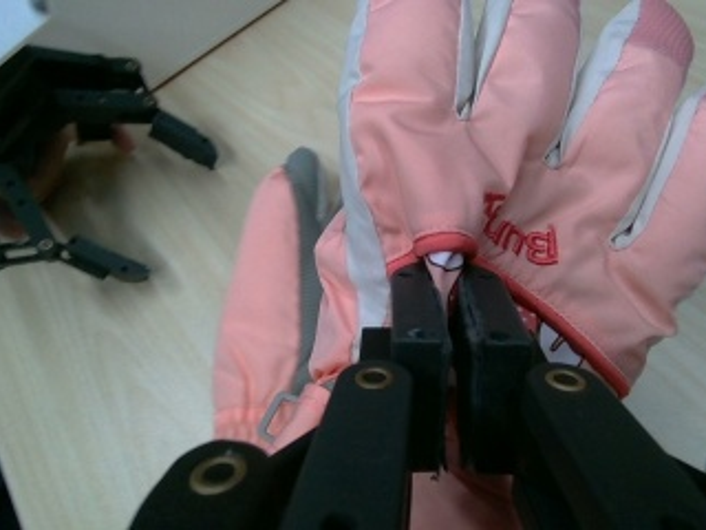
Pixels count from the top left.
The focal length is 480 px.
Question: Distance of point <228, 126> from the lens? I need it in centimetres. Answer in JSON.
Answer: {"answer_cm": 32.6}

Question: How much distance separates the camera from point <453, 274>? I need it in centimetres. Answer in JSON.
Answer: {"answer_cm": 10.5}

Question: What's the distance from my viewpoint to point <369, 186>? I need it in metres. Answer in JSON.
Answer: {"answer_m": 0.116}

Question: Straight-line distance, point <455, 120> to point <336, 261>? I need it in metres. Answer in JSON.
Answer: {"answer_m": 0.051}

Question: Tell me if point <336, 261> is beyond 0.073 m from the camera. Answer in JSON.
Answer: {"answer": true}

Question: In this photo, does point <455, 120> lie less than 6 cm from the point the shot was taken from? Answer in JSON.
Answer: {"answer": false}

